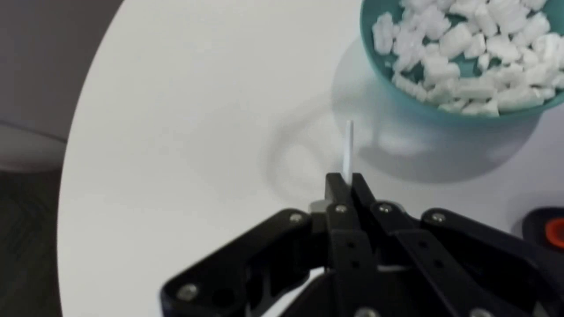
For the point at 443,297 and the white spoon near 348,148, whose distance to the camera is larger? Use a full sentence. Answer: Comparing the white spoon near 348,148 and the point at 443,297, the more distant object is the white spoon near 348,148.
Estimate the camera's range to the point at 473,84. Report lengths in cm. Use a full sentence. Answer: Relative to the camera, the point at 473,84 sits at a depth of 27.2 centimeters.
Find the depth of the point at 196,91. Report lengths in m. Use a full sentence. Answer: The distance between the lens and the point at 196,91 is 0.356 meters.
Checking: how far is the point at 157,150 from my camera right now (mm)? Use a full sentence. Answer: From where the picture was taken, the point at 157,150 is about 349 millimeters away.
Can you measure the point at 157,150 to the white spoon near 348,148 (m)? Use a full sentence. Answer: From the point at 157,150 to the white spoon near 348,148 it is 0.245 meters.
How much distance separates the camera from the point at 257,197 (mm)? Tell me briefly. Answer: The point at 257,197 is at a depth of 307 millimeters.
